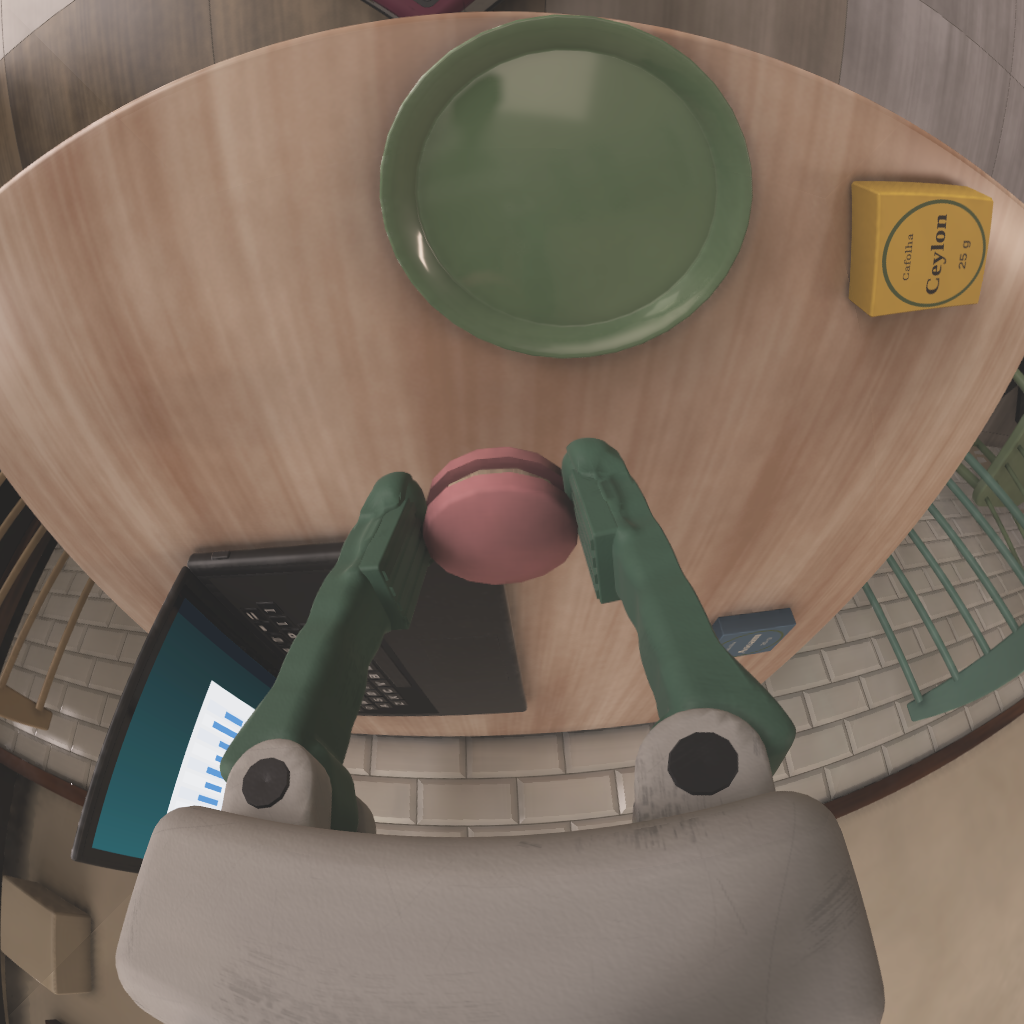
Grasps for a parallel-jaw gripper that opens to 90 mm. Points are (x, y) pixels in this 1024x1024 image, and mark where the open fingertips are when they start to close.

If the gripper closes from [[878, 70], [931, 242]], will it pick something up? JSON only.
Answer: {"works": false, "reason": "finger_hits_object"}

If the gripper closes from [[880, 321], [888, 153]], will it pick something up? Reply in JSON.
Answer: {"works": true}

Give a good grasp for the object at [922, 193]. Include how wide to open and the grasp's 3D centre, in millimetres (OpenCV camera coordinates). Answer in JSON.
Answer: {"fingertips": [[904, 156], [904, 315]], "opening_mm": 85, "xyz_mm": [183, -125, 132]}

